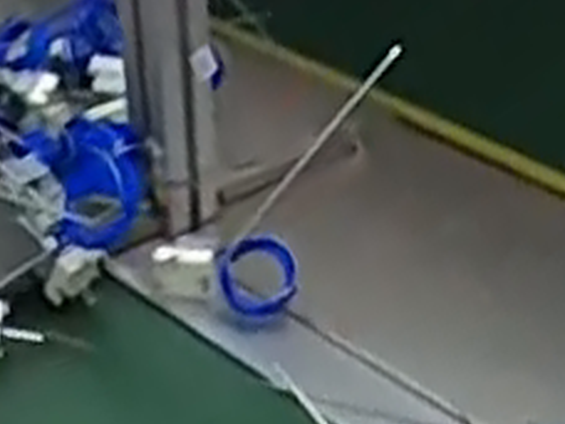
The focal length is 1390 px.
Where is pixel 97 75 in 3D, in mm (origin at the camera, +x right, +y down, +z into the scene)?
(-131, -97, 989)

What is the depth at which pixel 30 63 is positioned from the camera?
1.041m

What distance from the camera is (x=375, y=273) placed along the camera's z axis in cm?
85.3

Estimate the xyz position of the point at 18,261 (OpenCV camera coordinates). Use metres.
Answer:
(-0.154, 0.029, 0.805)

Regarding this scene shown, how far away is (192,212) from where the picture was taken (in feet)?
2.877

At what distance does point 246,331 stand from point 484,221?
0.611 ft

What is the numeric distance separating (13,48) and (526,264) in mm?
414

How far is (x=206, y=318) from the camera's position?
82.9cm

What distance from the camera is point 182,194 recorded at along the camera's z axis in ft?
2.826

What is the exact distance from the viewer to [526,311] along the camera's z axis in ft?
2.771

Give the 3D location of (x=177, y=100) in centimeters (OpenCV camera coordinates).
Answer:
(-6.4, -6.8, 85.0)

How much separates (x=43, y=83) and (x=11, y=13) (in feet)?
0.248

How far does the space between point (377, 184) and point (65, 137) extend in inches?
8.37

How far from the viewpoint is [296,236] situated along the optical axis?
32.90 inches

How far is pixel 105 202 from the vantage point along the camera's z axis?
0.850 meters

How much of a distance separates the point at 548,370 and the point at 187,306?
0.217 meters

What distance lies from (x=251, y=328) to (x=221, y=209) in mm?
134

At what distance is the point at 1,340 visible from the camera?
78.8cm
